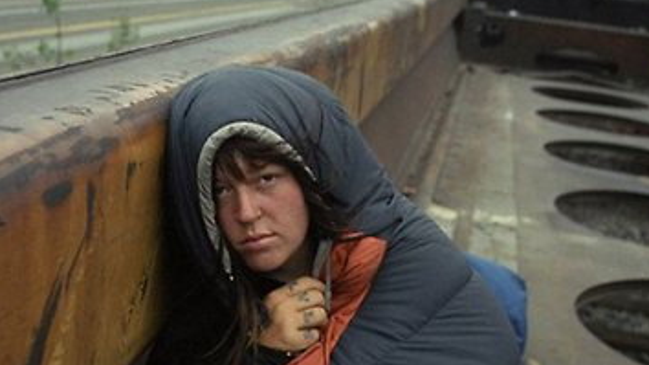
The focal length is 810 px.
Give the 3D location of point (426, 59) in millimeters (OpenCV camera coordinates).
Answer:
(981, -1189, 7807)

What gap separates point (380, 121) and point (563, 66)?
7537mm

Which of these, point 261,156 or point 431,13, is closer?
point 261,156

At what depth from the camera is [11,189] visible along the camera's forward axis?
99 centimetres

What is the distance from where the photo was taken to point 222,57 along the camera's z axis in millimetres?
2237

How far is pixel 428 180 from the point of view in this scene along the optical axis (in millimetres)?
5899

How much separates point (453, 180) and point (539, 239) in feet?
3.97

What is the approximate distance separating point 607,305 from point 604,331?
0.19 metres

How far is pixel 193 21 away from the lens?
2722 cm

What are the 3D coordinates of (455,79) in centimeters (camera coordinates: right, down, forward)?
(168, -132, 1038)

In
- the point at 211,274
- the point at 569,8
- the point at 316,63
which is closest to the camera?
the point at 211,274

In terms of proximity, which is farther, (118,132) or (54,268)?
(118,132)

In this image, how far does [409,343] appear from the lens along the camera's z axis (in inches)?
70.4

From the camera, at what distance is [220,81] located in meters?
1.62

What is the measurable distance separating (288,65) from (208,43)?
342 mm

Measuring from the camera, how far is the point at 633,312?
5.61 meters

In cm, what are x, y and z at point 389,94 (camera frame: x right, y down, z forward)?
(42, -58, 529)

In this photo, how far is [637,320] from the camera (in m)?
5.66

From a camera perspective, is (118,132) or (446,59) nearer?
(118,132)

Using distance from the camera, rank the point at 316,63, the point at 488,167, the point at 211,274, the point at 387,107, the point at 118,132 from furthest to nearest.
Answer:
the point at 488,167
the point at 387,107
the point at 316,63
the point at 211,274
the point at 118,132

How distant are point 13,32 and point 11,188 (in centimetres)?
2227

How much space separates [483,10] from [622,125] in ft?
10.8

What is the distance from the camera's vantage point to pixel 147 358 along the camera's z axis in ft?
6.31
